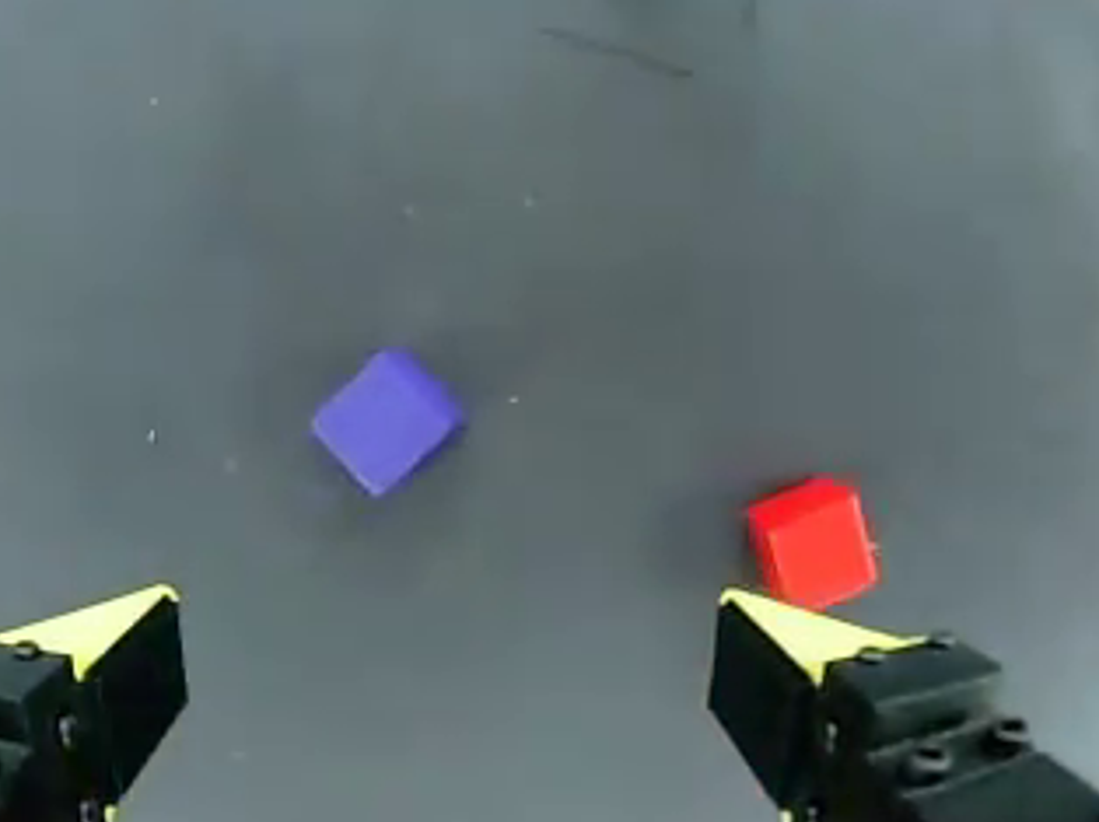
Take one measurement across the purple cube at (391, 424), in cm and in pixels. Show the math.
Actual size: about 3.0 cm
Edge pixels: (349, 382), (423, 456)
Apparent size = sqrt((423 - 349)^2 + (456 - 382)^2) = 105 px
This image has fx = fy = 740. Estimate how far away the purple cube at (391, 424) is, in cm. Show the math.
Depth = focal length * actual size / apparent size = 740 * 3.0 / 105 = 21.1 cm
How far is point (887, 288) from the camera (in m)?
0.212
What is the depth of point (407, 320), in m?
0.236
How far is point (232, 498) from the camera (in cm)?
24.6
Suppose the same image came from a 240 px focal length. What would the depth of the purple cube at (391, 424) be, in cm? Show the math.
Depth = focal length * actual size / apparent size = 240 * 3.0 / 105 = 6.9 cm
